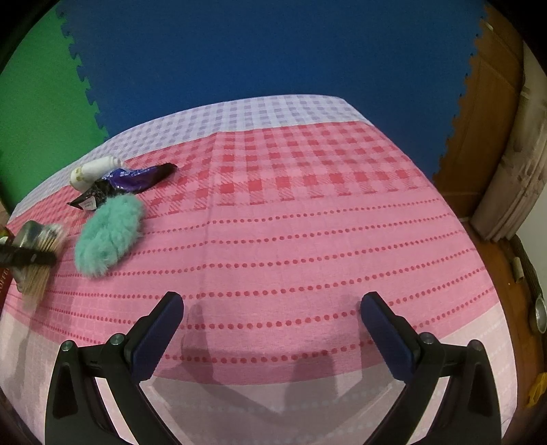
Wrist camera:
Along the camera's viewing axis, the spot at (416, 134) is 429mm out.
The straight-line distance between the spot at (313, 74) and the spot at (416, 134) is 325mm.
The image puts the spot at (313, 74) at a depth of 333mm.
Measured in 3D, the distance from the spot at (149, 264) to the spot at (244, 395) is 113mm.
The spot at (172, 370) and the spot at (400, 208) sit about 202mm from each other.
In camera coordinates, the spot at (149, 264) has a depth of 140mm.
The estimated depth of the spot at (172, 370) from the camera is 92mm.
